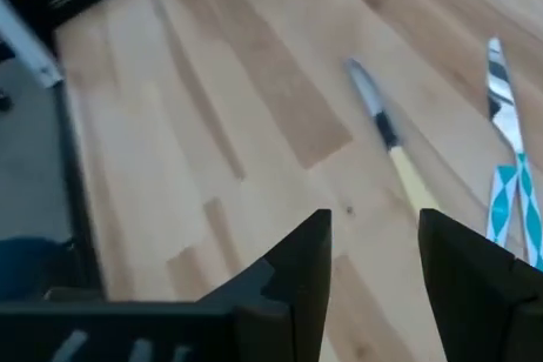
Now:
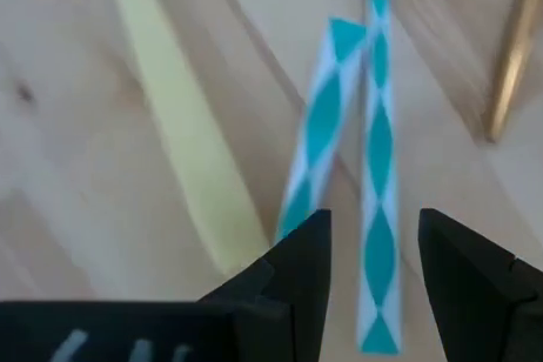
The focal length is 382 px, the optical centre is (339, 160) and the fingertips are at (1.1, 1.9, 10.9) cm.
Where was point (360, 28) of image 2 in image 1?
[513, 168]
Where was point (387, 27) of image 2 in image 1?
[527, 167]
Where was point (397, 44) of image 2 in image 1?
[535, 175]
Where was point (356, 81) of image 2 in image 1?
[515, 193]
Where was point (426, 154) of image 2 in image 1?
out of view
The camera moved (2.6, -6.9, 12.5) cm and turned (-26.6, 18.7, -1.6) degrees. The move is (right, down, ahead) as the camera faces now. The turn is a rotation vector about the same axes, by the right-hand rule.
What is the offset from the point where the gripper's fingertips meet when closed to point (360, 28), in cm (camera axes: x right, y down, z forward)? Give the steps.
In image 1: (513, 168)
Lens distortion: small, but the parallax is too slight for a reliable depth
Estimated depth ≈ 13.2 cm
Right of the camera = (x - centre x) · depth / focal length = (360 - 339) · 13.2 / 382 = 0.7 cm
Down from the camera = (y - centre y) · depth / focal length = (28 - 160) · 13.2 / 382 = -4.6 cm
From the fingertips = (right, down, depth) - fingertips = (0.7, -4.6, 13.2) - (1.1, 1.9, 10.9) = (-0.4, -6.5, 2.3) cm
Between the fingers? no
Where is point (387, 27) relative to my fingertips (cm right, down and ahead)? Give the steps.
In image 1: (527, 167)
Lens distortion: small
Without the rotation = (527, 167) rotated by (26.6, -18.7, 1.6) degrees = (400, -11)
Shift in y = -11 - 27 = -38 px
Pixels from centre = -11 - 160 = -171 px
Depth = (focal length · move down - pixels from centre · move ahead) / shift = (382 · (-6.9) - (-171) · 12.5) / (-38) = (-2635.8 - (-2137.5)) / (-38) = -498.3 / (-38) = 13.1 cm
Right of the camera = (x - centre x) · depth / focal length = (387 - 339) · 13.1 / 382 = 1.6 cm
Down from the camera = (y - centre y) · depth / focal length = (27 - 160) · 13.1 / 382 = -4.6 cm
From the fingertips = (right, down, depth) - fingertips = (1.6, -4.6, 13.1) - (1.1, 1.9, 10.9) = (0.5, -6.5, 2.2) cm
Between the fingers? no
